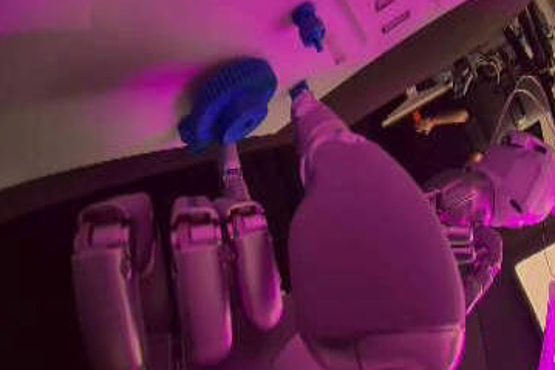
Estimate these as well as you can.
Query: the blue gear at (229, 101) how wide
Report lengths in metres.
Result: 0.041 m
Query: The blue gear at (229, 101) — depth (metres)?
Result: 0.121 m
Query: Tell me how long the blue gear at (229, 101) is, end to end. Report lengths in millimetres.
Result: 74 mm
